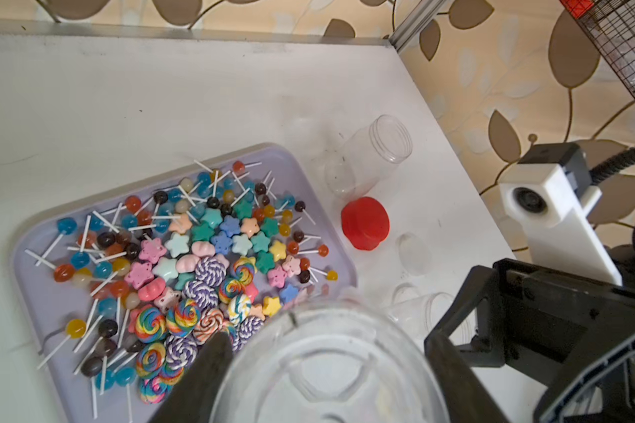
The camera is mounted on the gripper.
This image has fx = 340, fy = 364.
Could a parallel gripper set to 1 inch close around the red lid? Yes or no?
no
Ranking the candies and the red lid by distance from the camera, which comes out farther? Reply in plain English.
Of the candies and the red lid, the one with the larger depth is the red lid.
Distance of the lilac tray @ column 49, row 304 relative to the candies @ column 189, row 267? Roughly is fine. Reply in plain English.
The segment joining the candies and the lilac tray has a length of 4 inches.
Camera distance of the lilac tray? Roughly is fine. Reply in plain English.
The depth of the lilac tray is 11 inches.
